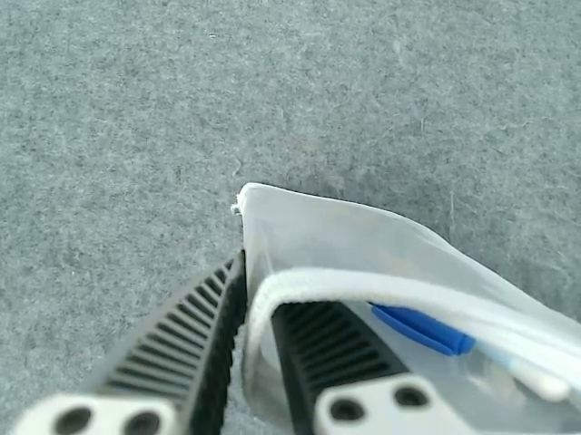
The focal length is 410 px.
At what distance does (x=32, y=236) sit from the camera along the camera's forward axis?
276mm

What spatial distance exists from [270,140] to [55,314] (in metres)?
0.186

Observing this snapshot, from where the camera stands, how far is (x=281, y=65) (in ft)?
1.041

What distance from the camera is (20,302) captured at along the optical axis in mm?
266

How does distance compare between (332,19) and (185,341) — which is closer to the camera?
(185,341)

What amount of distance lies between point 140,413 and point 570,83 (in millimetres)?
387

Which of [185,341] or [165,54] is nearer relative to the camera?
[185,341]

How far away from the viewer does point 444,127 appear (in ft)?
1.022

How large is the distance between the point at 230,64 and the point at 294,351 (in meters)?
0.274

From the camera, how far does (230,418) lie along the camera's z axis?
0.830ft

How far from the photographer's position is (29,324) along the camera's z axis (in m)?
0.264

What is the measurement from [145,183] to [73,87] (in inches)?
3.72

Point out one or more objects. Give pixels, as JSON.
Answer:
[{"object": "blue pen", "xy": [422, 331]}, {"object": "pouch", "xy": [363, 246]}]

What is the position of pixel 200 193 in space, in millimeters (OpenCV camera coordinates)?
(-63, -19, 289)

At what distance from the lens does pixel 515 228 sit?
29.3 centimetres

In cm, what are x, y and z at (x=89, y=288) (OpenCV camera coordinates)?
(-13.1, 4.5, 26.9)

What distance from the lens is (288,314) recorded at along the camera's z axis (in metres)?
0.103
